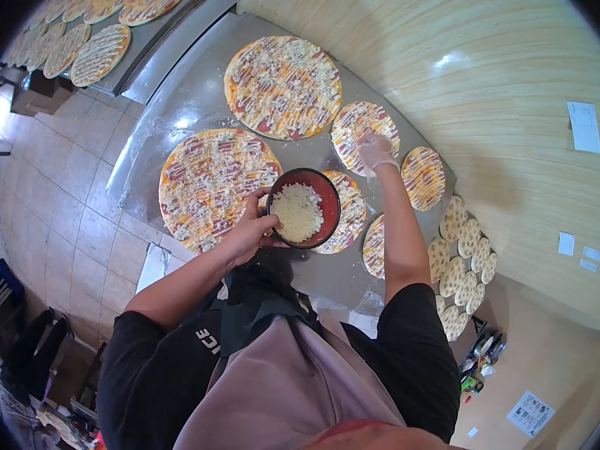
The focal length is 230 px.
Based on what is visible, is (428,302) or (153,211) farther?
(153,211)

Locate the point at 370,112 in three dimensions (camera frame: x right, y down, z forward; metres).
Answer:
(0.184, -0.300, 0.539)

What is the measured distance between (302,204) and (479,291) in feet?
4.12

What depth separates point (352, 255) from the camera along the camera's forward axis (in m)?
0.64

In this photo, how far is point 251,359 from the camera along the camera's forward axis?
0.18 meters

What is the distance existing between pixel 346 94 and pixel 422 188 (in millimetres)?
365

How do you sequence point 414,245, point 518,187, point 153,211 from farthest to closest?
point 518,187
point 153,211
point 414,245

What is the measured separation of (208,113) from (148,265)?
105.1 cm

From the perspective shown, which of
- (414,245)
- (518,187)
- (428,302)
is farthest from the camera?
(518,187)

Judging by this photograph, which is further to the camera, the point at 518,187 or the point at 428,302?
the point at 518,187

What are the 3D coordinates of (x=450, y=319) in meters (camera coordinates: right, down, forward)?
(0.805, 0.498, 0.963)

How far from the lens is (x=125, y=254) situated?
106.3 centimetres

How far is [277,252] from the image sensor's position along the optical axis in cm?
57.1

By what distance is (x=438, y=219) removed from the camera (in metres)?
0.69

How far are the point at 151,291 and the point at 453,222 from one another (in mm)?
1027

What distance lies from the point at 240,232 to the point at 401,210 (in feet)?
0.96

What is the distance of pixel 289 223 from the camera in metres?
0.44

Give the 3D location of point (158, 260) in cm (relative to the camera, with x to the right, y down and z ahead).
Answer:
(-80.6, 18.8, 111.9)

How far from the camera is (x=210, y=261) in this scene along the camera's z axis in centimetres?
33.1

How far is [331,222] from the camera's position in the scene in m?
0.45

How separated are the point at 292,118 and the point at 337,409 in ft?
1.73

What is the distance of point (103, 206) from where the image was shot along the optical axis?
3.192 feet
